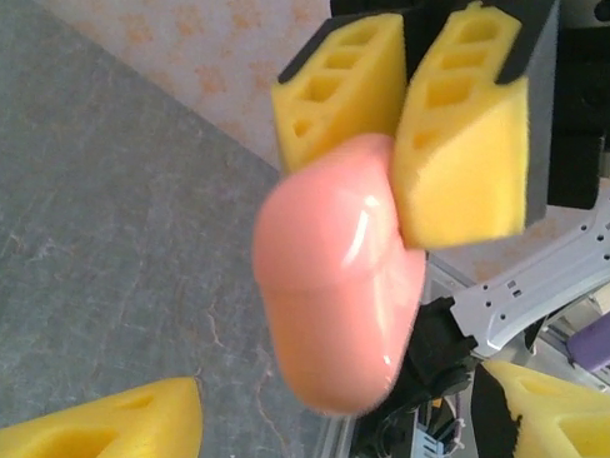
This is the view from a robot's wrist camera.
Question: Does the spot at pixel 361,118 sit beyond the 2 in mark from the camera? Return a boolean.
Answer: True

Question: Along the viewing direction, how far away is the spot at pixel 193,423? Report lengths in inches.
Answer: Around 3.5 in.

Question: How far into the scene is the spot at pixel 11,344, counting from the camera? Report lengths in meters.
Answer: The camera is 0.420 m from the spot at pixel 11,344.

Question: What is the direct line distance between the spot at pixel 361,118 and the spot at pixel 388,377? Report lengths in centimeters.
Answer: Close to 6.2 cm.

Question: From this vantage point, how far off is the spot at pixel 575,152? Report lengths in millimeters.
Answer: Around 142 mm.

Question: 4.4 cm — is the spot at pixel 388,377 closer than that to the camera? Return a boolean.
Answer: False

